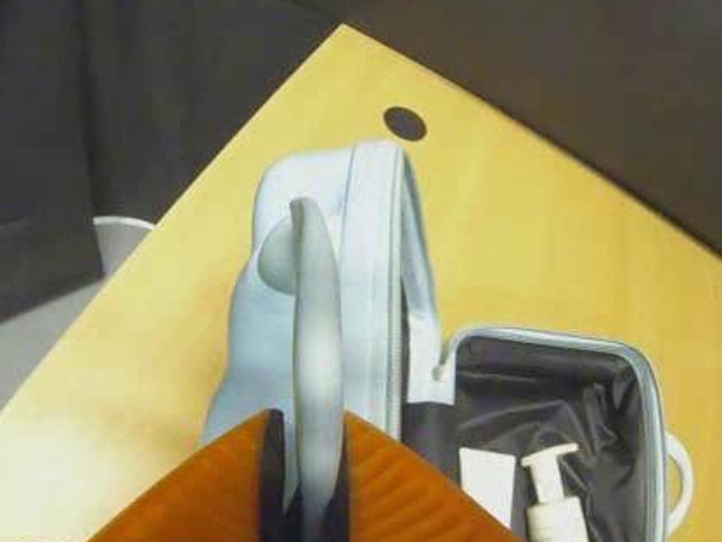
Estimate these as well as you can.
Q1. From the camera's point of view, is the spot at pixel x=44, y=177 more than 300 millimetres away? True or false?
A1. true

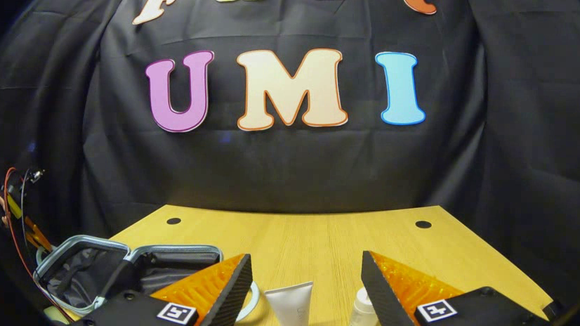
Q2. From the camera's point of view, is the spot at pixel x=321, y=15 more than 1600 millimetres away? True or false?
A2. false

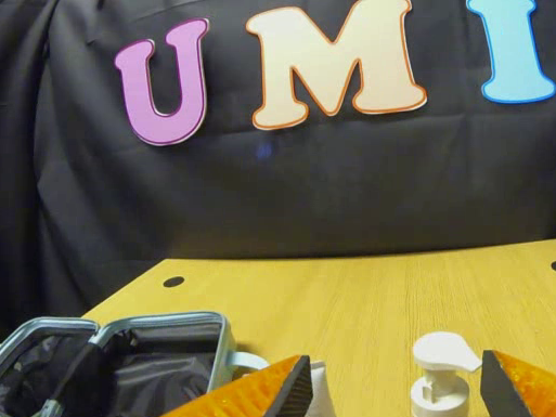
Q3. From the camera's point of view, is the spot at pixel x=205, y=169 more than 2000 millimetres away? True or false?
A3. false

